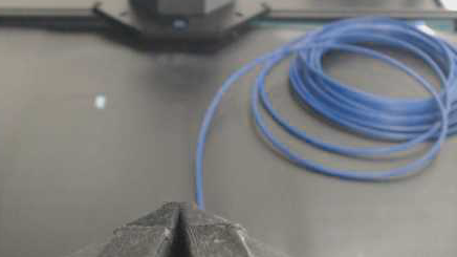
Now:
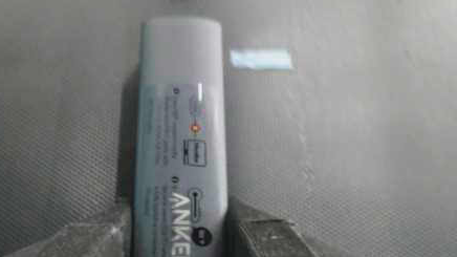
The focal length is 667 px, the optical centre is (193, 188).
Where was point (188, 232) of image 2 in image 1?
out of view
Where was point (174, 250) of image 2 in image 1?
out of view
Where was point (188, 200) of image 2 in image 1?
out of view
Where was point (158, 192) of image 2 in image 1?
out of view
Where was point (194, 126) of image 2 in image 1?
out of view
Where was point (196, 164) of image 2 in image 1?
out of view
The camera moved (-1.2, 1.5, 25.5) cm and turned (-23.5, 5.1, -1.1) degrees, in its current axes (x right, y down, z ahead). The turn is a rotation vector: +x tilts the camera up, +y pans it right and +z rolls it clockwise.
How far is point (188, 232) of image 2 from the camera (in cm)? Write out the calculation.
Match in image 1: out of view, so can't triangulate
Depth ~ 14.4 cm
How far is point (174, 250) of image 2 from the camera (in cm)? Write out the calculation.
Match in image 1: out of view, so can't triangulate
Depth ~ 14.3 cm
